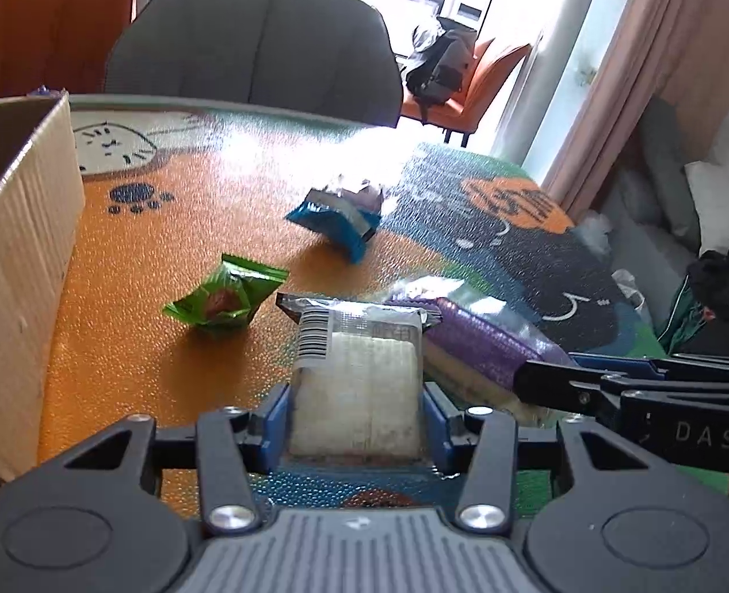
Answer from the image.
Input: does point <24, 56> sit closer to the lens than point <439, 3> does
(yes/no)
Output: yes
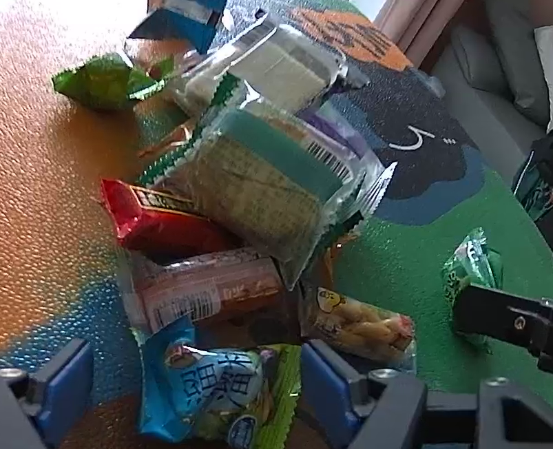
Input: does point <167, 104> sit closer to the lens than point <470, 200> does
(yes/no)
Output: yes
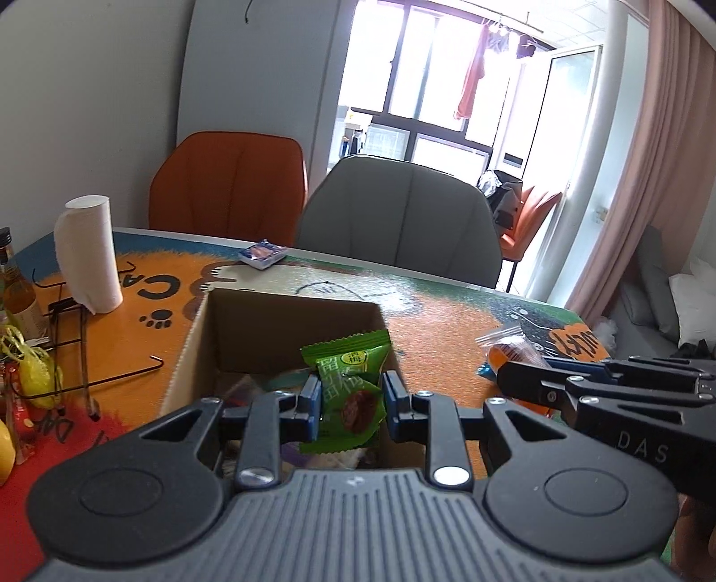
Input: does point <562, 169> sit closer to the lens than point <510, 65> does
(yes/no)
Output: yes
